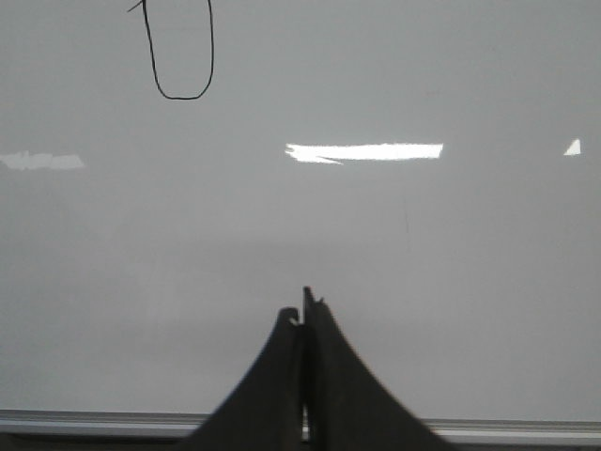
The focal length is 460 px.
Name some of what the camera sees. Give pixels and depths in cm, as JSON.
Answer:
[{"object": "rail", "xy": [526, 430], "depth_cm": 34.9}]

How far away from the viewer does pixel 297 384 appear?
8.0 centimetres

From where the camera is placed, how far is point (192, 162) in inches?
14.07

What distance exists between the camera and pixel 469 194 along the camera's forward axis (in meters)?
0.343

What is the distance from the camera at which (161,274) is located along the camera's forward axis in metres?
0.362

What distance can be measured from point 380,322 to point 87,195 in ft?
0.812

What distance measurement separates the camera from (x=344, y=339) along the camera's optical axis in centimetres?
9.5

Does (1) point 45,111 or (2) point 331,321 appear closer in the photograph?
(2) point 331,321

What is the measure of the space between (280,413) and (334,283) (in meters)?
0.284

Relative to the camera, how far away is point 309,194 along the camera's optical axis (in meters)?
0.351

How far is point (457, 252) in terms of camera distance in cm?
34.5

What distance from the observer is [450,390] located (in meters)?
0.351

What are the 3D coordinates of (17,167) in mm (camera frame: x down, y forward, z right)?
(-37, 369, -222)

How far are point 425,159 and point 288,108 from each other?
0.359ft

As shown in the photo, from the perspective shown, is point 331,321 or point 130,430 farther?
point 130,430

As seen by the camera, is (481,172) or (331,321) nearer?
(331,321)

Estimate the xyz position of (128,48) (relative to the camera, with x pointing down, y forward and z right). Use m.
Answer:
(-0.128, 0.359, -0.130)

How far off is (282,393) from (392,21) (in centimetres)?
32.5
